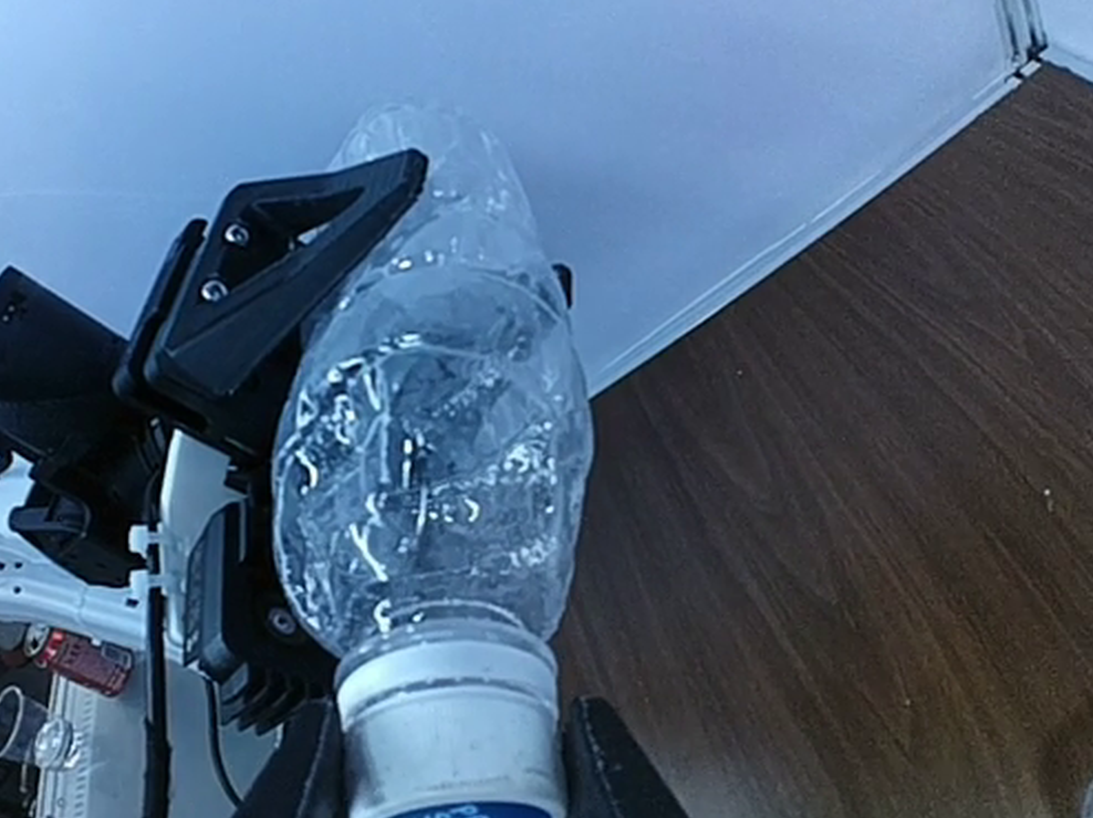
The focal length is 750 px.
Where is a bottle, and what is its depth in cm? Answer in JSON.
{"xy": [430, 467], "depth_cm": 11.6}
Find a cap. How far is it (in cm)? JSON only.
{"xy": [454, 777], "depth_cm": 7.8}
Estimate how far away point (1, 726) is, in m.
0.656
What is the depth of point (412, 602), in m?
0.101
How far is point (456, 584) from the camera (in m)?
0.105
